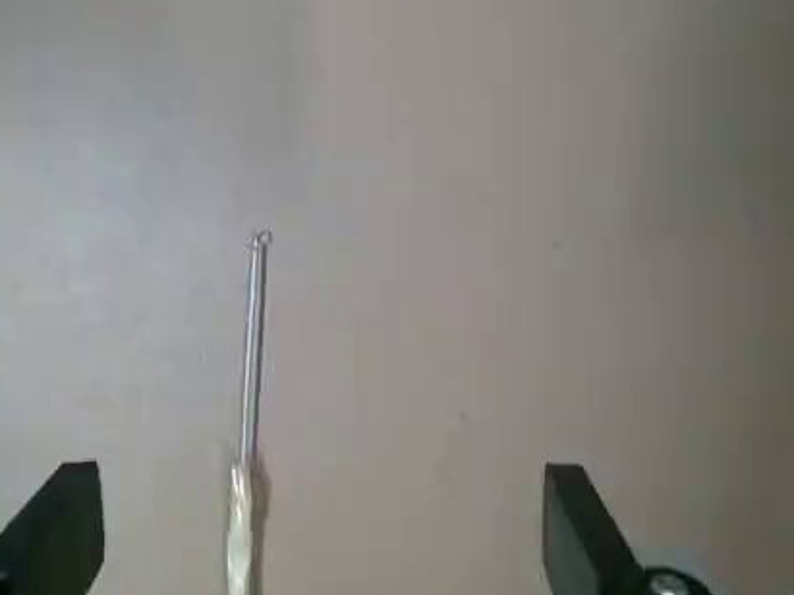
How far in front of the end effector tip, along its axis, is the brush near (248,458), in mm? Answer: 168
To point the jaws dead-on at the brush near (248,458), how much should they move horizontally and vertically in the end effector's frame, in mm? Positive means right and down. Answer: [-46, 76]
